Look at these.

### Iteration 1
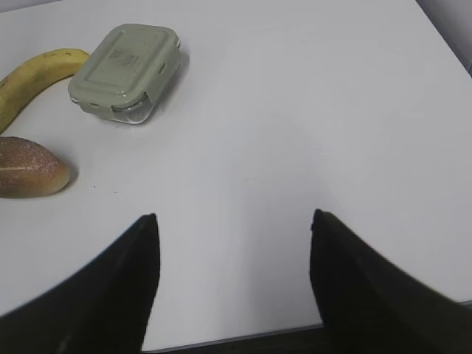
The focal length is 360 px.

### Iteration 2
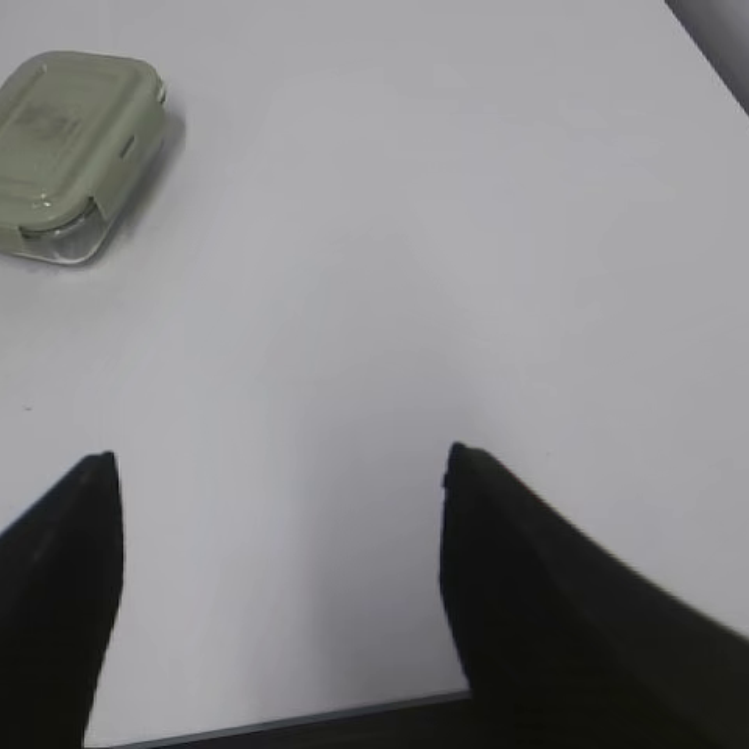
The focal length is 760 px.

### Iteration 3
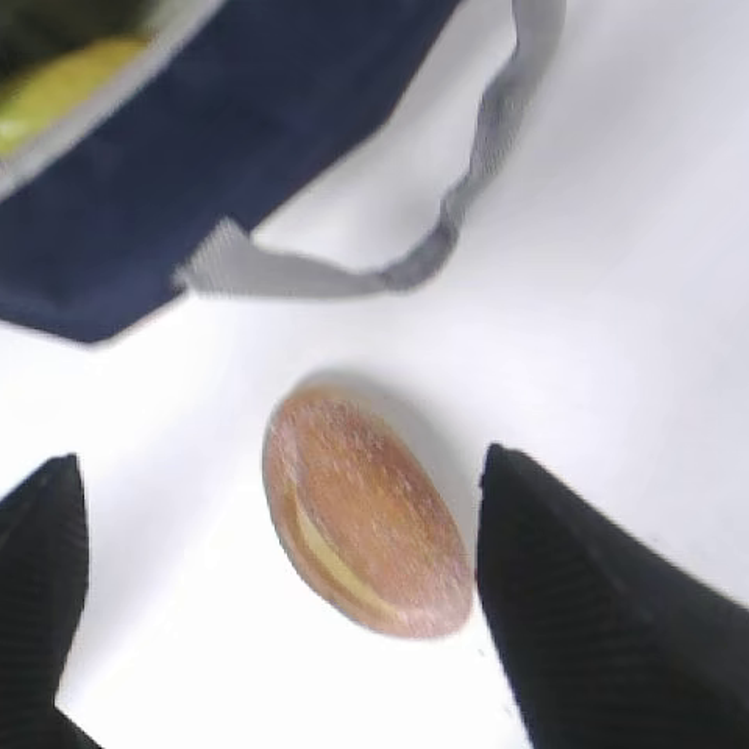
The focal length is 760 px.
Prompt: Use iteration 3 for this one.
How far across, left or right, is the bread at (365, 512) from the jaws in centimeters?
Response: Right 3.5 cm.

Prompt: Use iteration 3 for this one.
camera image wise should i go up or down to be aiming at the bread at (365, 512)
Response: Down.

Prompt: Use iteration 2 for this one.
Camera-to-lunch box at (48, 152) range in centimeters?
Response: Around 42.9 cm.

